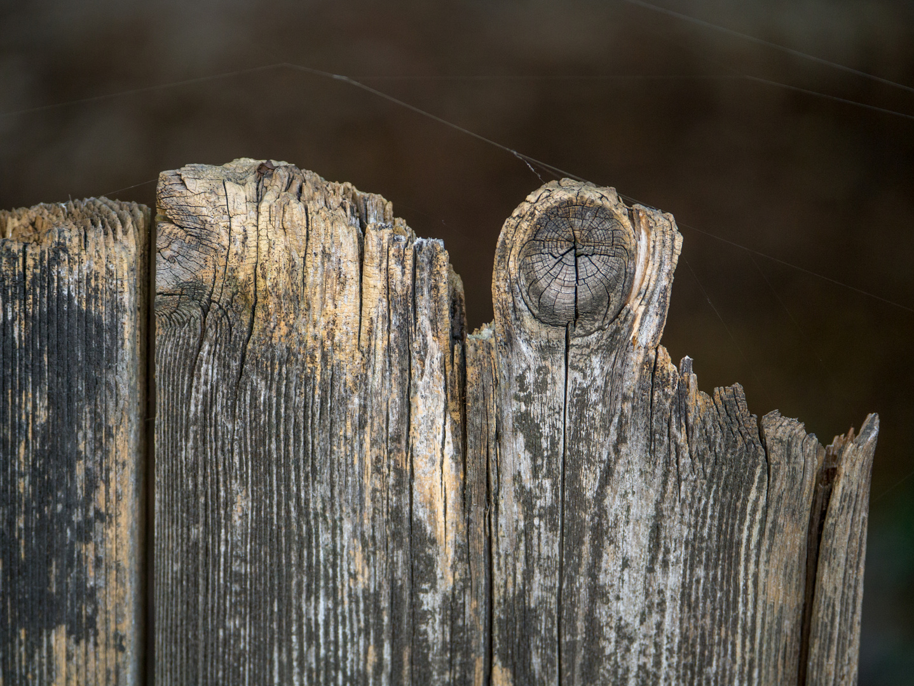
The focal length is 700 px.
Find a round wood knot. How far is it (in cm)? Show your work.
Pixel: (577, 265)
Endpoints: (564, 325), (590, 204)
Size in pixels = sqrt((590 - 564)^2 + (325 - 204)^2) = 124 px
Physical size: about 2.6 cm
Distance from the camera = focal length * physical size / size in pixels = 700 * 2.6 / 124 = 14.7 cm
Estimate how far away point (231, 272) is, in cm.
15.1
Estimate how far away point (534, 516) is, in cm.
15.1
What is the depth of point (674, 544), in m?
0.151
